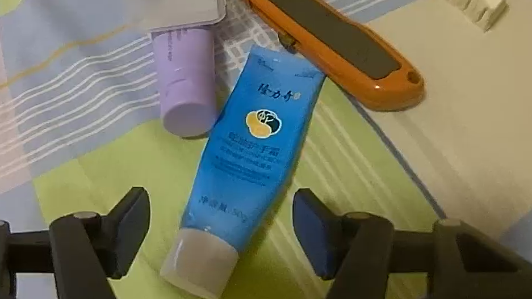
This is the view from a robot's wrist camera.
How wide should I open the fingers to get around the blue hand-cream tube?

Probably around 0.039 m.

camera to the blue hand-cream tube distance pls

It's roughly 0.209 m from the lens.

